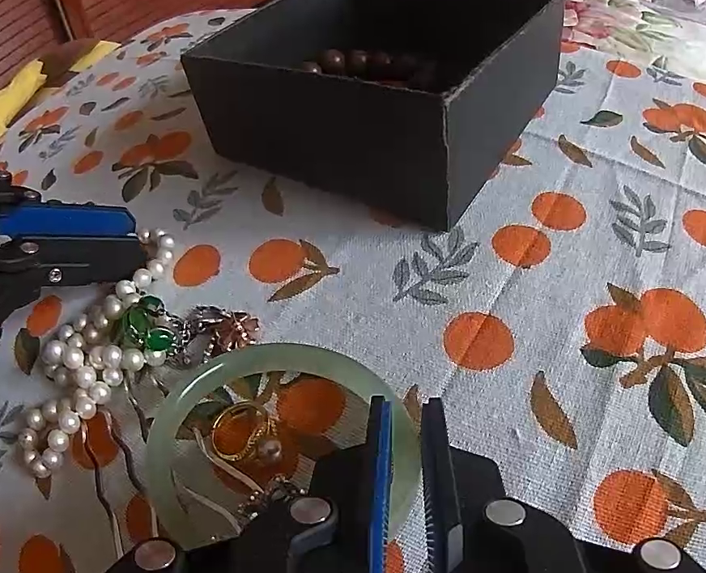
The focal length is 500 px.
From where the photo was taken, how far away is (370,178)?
178 millimetres

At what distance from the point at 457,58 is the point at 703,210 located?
14.7 cm

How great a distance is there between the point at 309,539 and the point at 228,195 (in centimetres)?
16.7

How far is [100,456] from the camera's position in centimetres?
14.2

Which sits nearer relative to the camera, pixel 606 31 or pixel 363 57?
pixel 363 57

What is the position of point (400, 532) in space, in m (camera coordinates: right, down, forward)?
(0.011, 0.063, 0.117)

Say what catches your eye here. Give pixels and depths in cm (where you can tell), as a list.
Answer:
- black box (375,109): 15.1 cm
- green brooch (144,323): 16.3 cm
- jade bangle (278,440)

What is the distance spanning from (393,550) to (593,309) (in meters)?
0.097

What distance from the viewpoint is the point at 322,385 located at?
0.148 meters

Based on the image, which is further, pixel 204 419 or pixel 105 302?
pixel 105 302

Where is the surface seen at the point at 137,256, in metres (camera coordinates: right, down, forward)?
(-0.083, -0.011, 0.180)

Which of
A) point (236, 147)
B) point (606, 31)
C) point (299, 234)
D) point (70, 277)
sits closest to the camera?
point (70, 277)

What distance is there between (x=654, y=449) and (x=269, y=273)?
0.140 m

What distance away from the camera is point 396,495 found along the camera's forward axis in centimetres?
12.2

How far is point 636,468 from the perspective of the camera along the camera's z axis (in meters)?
0.113

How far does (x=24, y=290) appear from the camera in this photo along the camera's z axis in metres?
0.139

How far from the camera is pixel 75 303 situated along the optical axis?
0.188 m

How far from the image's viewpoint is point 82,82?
35.5 centimetres
